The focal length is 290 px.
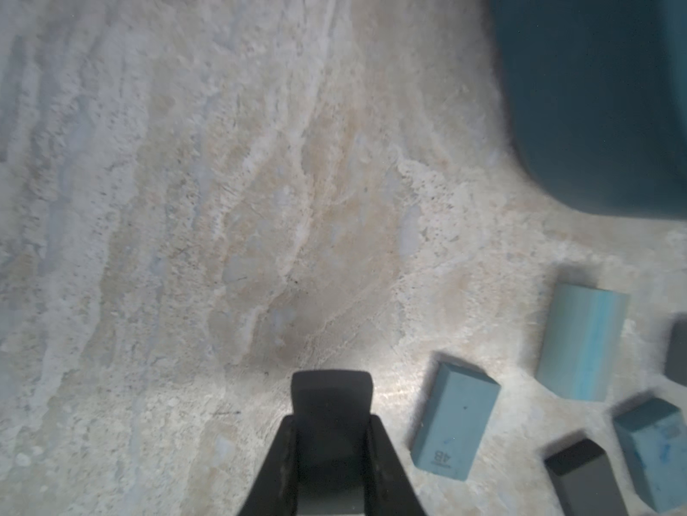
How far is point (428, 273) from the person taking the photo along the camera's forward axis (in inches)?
4.96

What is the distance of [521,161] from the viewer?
0.124 m

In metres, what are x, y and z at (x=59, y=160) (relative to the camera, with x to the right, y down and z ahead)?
(-0.110, -0.035, 0.107)

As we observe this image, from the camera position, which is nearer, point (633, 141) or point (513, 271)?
point (633, 141)

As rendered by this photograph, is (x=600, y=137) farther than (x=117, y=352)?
No

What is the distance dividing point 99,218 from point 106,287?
0.026 metres

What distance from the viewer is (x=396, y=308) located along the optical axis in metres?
0.126

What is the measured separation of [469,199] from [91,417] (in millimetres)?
184

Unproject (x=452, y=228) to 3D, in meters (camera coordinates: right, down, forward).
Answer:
(0.046, -0.012, 0.125)

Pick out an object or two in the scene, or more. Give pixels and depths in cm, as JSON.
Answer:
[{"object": "small black eraser", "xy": [331, 390], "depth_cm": 8.6}]

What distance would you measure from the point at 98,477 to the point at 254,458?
0.228ft

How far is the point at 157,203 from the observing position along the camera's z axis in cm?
11.3

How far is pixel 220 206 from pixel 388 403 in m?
0.108

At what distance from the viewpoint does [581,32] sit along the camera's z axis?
0.073m

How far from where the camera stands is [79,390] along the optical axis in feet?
0.387

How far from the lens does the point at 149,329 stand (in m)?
0.118

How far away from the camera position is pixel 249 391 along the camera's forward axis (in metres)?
0.124
